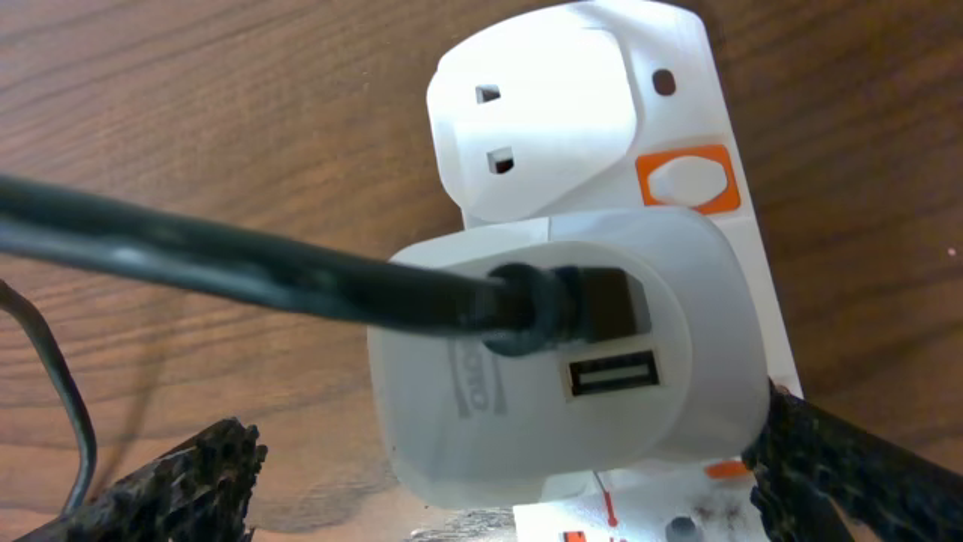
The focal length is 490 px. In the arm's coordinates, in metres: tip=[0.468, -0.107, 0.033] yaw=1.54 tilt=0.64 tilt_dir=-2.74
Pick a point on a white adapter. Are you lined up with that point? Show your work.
White adapter: pixel (656, 393)
Spot straight below the gripper: (475, 448)
Offset right in the image ≈ 0.034 m
Offset up in the image ≈ 0.013 m
Image right, in the arm's axes = (cos(yaw), sin(yaw)) = (cos(1.54), sin(1.54)) = (0.031, 1.000)
Image up, in the arm's axes = (-sin(yaw), cos(yaw)) = (-1.000, 0.031)
Move = offset right × image right + offset up × image up = 0.034 × (0.031, 1.000) + 0.013 × (-1.000, 0.031) = (-0.012, 0.034) m
Target = tip + move = (0.468, -0.107) + (-0.012, 0.034) = (0.456, -0.073) m
Distance to move = √((-0.012)² + 0.034²) = 0.036 m
Lined up (within 0.02 m)? 0.036 ≥ 0.02, so no
